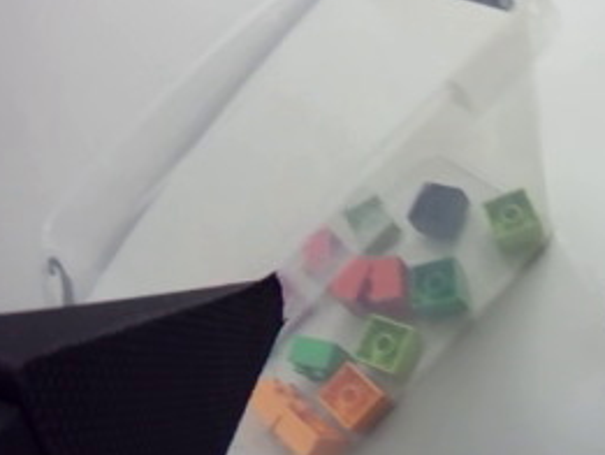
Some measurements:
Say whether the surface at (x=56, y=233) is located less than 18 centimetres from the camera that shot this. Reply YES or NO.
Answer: NO
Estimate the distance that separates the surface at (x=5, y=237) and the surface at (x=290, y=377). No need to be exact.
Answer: Approximately 42 centimetres.
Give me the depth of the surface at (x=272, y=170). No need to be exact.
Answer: 35 centimetres or so.
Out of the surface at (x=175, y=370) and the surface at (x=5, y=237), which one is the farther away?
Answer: The surface at (x=5, y=237) is more distant.
